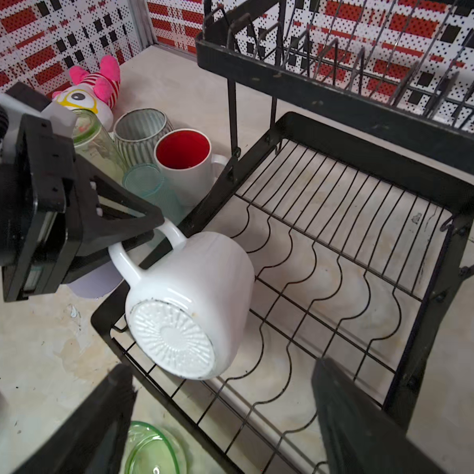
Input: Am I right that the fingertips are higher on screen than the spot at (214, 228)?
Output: no
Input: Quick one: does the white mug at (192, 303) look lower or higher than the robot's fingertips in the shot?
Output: higher
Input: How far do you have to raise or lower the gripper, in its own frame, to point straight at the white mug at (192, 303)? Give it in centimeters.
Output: down 2.7 cm
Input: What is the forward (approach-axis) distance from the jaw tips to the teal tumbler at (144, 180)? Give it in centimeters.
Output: ~27.3 cm
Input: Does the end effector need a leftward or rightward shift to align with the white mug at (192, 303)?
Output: left
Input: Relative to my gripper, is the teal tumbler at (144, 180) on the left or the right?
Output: left
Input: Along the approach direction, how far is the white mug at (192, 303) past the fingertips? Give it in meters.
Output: ~0.072 m
